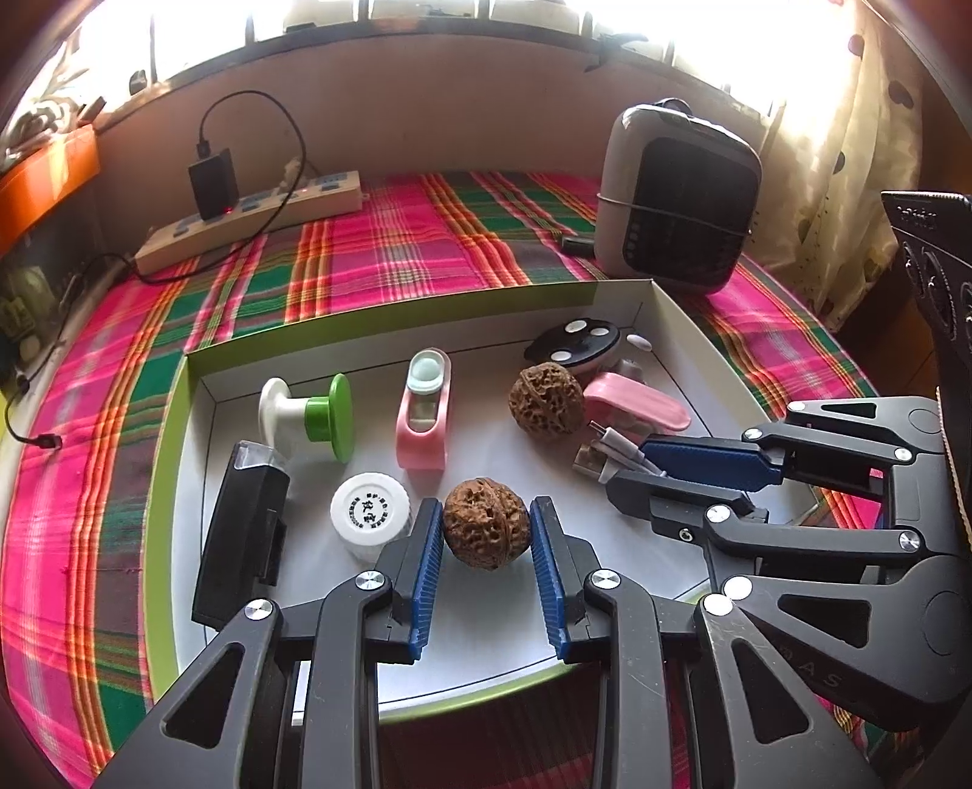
If a robot sorting these two by position mixed up its rule and ordered them left-to-right instead of right-to-left, which comes first, the walnut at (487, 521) or the power strip?
Answer: the power strip
Suppose the image is mirrored so that its top and bottom trade places. Is the power strip then on the left or right side?
Answer: left
If the pink clip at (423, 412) is ranked as less distant from the camera than the power strip, is that ranking correct or wrong?
Answer: correct
